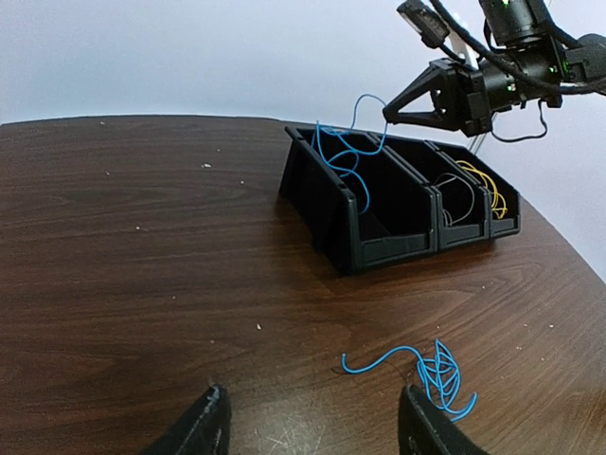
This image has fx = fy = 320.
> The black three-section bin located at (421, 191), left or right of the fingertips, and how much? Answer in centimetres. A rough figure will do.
Right: 12 cm
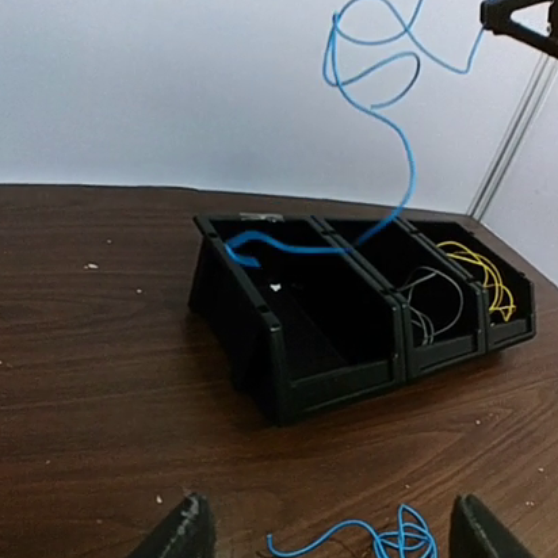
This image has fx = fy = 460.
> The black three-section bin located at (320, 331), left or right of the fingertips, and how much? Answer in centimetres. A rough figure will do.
Left: 1 cm
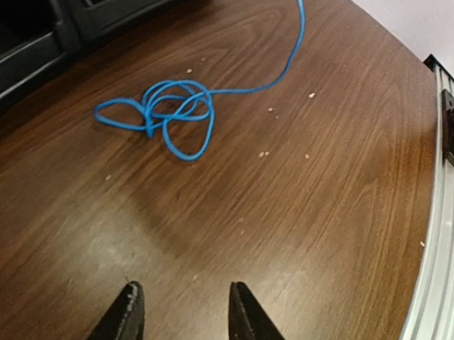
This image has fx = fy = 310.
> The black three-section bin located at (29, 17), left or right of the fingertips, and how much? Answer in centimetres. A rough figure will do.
Left: 11 cm
